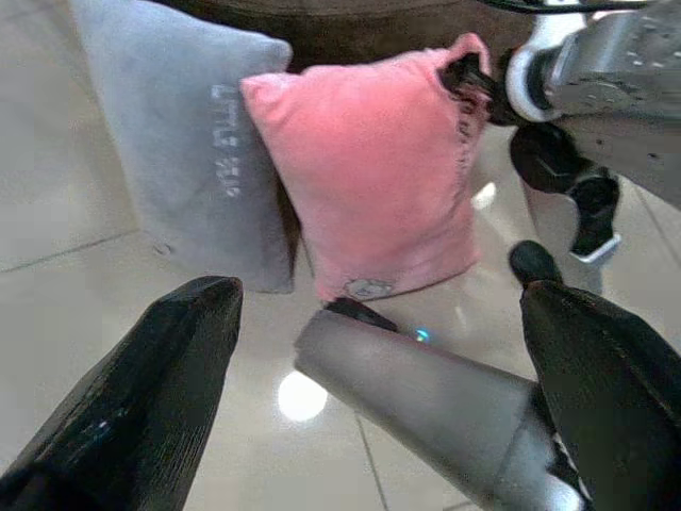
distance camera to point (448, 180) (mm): 484
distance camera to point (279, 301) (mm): 700
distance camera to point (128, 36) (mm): 422
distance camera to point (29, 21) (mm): 890
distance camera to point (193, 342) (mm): 73
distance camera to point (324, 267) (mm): 624
